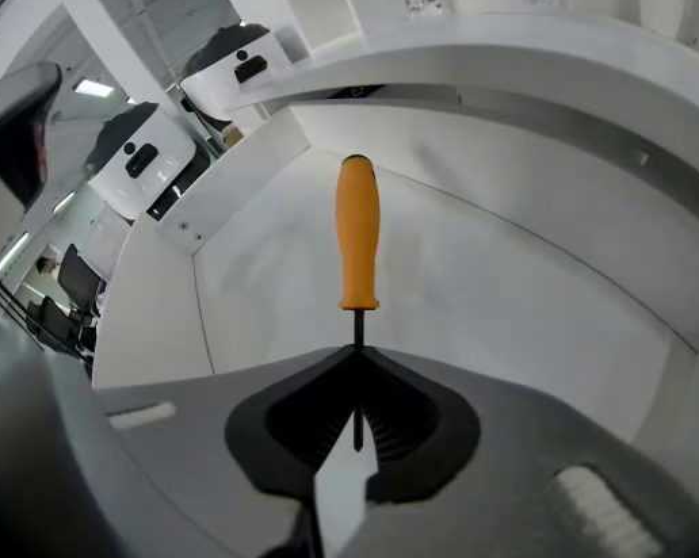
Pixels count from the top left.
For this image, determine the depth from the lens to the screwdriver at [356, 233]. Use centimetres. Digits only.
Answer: 10.9
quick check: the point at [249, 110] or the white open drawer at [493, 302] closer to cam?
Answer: white open drawer at [493, 302]
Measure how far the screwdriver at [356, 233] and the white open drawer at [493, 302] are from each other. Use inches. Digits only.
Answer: 4.0
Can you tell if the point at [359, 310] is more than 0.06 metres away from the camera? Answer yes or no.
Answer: yes
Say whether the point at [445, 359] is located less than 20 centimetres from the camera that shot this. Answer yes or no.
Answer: yes
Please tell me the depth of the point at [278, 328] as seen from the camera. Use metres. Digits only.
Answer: 0.178
